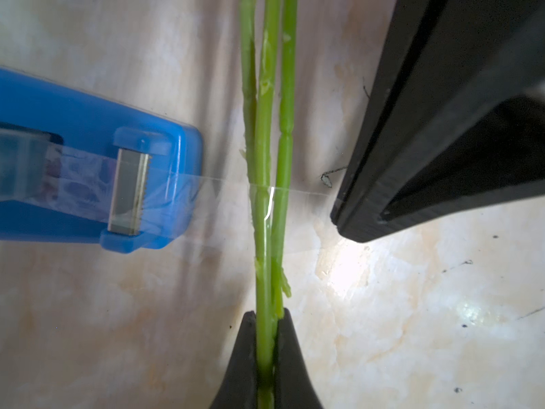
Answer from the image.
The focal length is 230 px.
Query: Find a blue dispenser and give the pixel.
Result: (20, 103)
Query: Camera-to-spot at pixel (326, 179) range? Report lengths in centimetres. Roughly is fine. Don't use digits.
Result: Twelve centimetres
